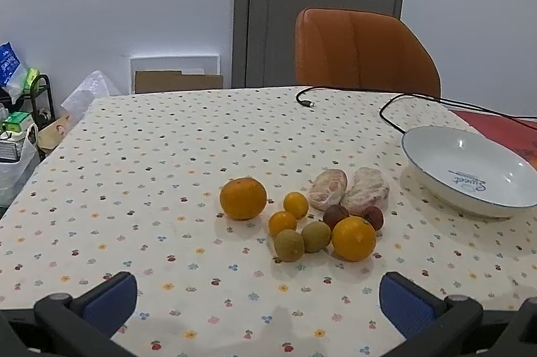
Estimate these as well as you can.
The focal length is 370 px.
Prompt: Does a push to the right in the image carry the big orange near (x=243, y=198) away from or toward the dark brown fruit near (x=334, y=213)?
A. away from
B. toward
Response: B

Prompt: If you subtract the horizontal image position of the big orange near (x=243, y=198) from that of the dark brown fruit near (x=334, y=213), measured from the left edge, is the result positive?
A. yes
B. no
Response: A

